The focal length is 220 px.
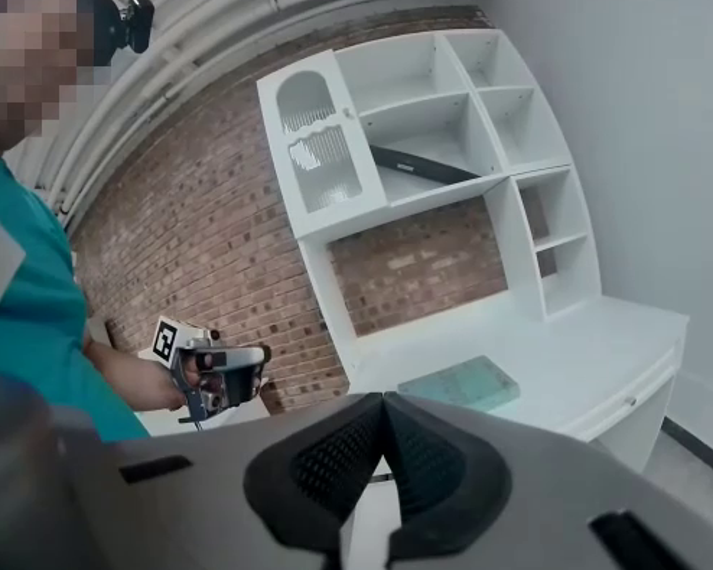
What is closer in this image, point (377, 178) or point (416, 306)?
point (377, 178)

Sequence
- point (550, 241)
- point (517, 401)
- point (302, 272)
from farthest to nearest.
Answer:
point (302, 272) > point (550, 241) > point (517, 401)

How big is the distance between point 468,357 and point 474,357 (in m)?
0.019

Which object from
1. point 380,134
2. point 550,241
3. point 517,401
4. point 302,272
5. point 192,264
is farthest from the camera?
point 192,264

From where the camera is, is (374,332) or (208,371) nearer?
(208,371)

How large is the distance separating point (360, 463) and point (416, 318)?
91.1cm

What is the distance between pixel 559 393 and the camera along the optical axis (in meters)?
0.314

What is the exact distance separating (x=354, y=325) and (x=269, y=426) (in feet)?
3.111

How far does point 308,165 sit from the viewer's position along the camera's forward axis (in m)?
0.627

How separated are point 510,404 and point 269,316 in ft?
3.413

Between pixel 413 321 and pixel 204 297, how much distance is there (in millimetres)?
1124

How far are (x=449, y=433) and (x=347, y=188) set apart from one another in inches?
25.59

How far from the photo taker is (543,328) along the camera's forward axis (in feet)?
1.818

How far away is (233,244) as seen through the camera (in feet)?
3.452

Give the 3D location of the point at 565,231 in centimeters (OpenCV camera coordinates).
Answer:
(82.0, -22.3, 63.5)

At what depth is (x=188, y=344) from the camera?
28.9 cm

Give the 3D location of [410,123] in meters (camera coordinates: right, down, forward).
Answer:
(0.184, -0.599, 0.688)

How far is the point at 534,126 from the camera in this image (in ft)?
1.888

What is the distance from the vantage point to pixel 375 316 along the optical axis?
3.225ft

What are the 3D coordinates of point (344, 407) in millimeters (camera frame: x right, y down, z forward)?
(-6, 55, 90)

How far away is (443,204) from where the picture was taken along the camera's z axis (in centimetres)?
79.5

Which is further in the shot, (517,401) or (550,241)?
(550,241)

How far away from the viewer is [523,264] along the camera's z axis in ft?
2.084
